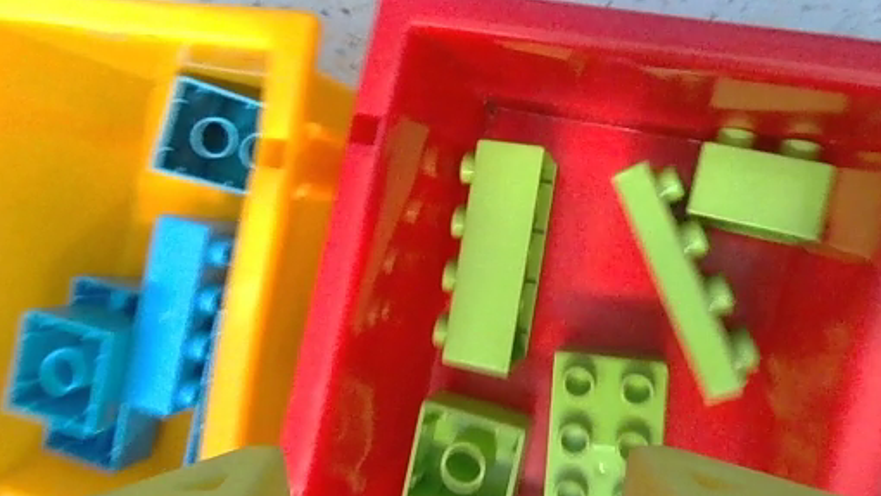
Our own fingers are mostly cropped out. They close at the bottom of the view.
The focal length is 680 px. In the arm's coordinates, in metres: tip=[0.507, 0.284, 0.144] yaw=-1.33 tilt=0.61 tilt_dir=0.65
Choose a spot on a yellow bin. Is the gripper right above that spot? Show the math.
Yellow bin: at (40, 194)
Spot straight below the gripper: (553, 383)
Gap right in the image ≈ -0.163 m
Gap up in the image ≈ 0.059 m
Image right, in the arm's axes = (cos(yaw), sin(yaw)) = (cos(-1.33), sin(-1.33)) = (0.238, -0.971)
Image up, in the arm's axes = (-sin(yaw), cos(yaw)) = (0.971, 0.238)
Move = gap right × image right + gap up × image up = -0.163 × (0.238, -0.971) + 0.059 × (0.971, 0.238) = (0.018, 0.172) m
New position = tip + move = (0.507, 0.284) + (0.018, 0.172) = (0.525, 0.456) m
Distance to move = √(0.018² + 0.172²) = 0.173 m
Lined up (within 0.02 m)? 0.173 ≥ 0.02, so no
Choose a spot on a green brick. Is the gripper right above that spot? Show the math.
Green brick: at (697, 303)
Spot straight below the gripper: (553, 383)
Gap right in the image ≈ 0.039 m
Gap up in the image ≈ 0.022 m
Image right, in the arm's axes = (cos(yaw), sin(yaw)) = (cos(-1.33), sin(-1.33)) = (0.238, -0.971)
Image up, in the arm's axes = (-sin(yaw), cos(yaw)) = (0.971, 0.238)
Move = gap right × image right + gap up × image up = 0.039 × (0.238, -0.971) + 0.022 × (0.971, 0.238) = (0.031, -0.033) m
New position = tip + move = (0.507, 0.284) + (0.031, -0.033) = (0.538, 0.251) m
Distance to move = √(0.031² + (-0.033)²) = 0.045 m
Lined up (within 0.02 m)? 0.045 ≥ 0.02, so no
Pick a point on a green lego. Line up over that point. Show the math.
Green lego: at (608, 401)
Spot straight below the gripper: (553, 383)
Gap right in the image ≈ 0.015 m
Gap up in the image ≈ -0.005 m
Image right, in the arm's axes = (cos(yaw), sin(yaw)) = (cos(-1.33), sin(-1.33)) = (0.238, -0.971)
Image up, in the arm's axes = (-sin(yaw), cos(yaw)) = (0.971, 0.238)
Move = gap right × image right + gap up × image up = 0.015 × (0.238, -0.971) + (-0.005) × (0.971, 0.238) = (-0.001, -0.016) m
New position = tip + move = (0.507, 0.284) + (-0.001, -0.016) = (0.506, 0.268) m
Distance to move = √((-0.001)² + (-0.016)²) = 0.016 m
Lined up before the move (within 0.02 m)? 0.016 < 0.02, so yes
